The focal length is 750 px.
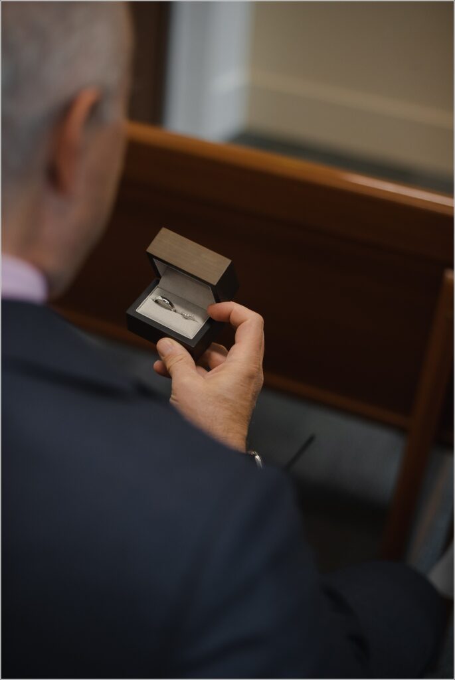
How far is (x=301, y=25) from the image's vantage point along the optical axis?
274cm

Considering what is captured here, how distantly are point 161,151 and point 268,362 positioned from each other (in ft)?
1.87

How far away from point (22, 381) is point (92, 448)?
0.20ft

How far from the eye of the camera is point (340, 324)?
1.30 m

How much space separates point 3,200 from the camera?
1.57 ft

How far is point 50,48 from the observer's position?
443mm

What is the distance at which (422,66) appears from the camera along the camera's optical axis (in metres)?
2.65

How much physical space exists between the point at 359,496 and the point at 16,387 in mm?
1113

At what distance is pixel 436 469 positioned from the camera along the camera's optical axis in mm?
1293

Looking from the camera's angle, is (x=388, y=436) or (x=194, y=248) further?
(x=388, y=436)

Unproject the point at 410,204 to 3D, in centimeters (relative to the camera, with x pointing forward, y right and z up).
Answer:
(116, 28, 21)

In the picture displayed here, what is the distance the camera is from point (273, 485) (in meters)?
0.45

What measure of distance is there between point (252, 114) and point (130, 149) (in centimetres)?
189

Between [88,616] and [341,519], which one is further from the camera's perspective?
[341,519]

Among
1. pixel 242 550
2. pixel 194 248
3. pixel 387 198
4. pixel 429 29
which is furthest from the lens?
pixel 429 29

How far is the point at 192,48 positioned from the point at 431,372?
1.85 meters

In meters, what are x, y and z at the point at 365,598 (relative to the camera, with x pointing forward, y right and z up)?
(0.90, 0.17, -0.31)

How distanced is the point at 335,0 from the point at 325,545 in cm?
207

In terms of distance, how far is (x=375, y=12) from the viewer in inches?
102

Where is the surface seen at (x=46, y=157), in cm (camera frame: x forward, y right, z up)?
(48, -11, 12)

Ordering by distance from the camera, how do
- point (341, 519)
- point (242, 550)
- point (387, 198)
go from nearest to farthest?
1. point (242, 550)
2. point (387, 198)
3. point (341, 519)

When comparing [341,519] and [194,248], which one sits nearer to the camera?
[194,248]

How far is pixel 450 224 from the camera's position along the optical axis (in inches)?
44.8
